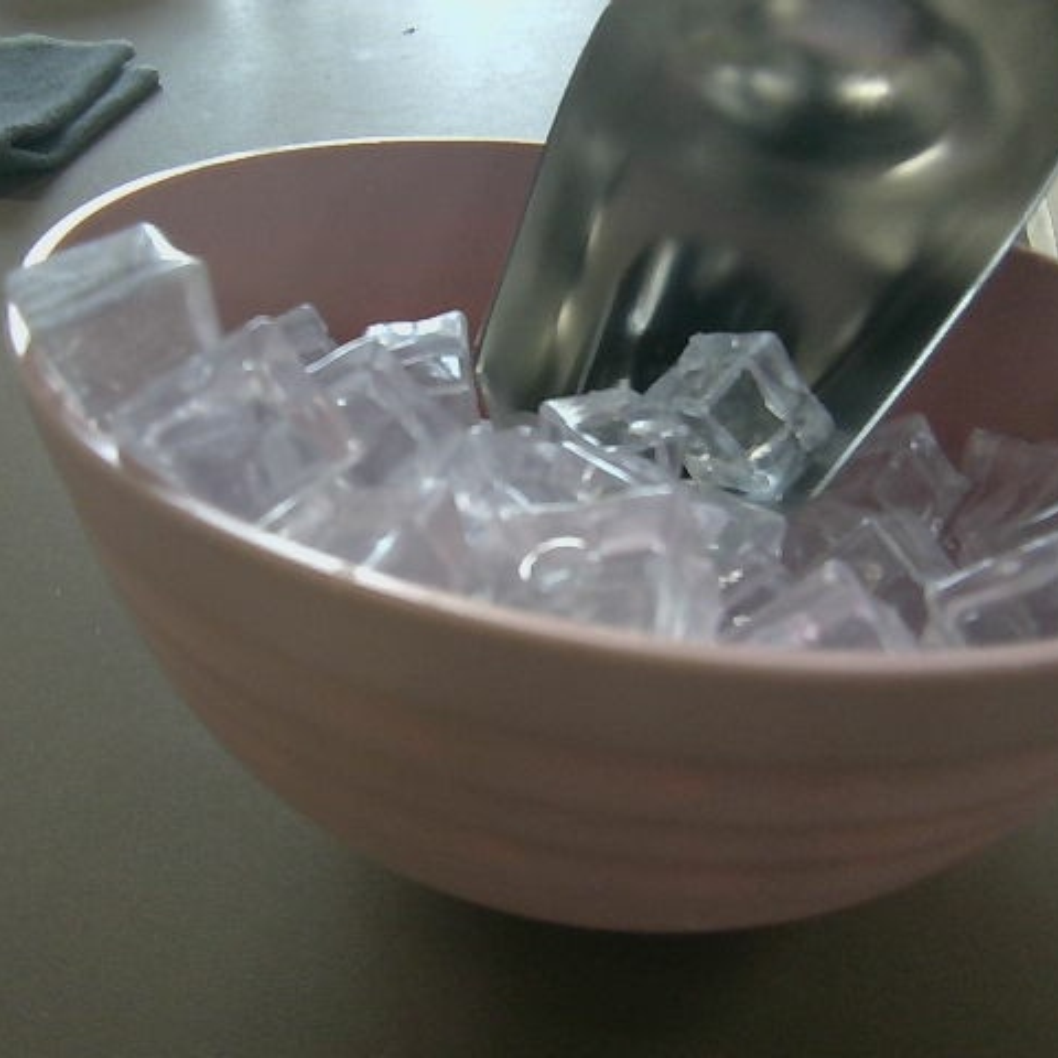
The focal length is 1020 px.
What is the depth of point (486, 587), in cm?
13.8
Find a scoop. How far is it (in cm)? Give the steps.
Pixel: (805, 170)
Endpoints: (547, 146), (993, 264)
Size in pixels = sqrt((993 - 547)^2 + (264 - 146)^2) = 461 px
True size ≈ 9.8 cm
Depth = focal length * true size / size in pixels = 1020 * 9.8 / 461 = 21.7 cm
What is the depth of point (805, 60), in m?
0.21
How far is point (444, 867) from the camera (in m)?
0.14
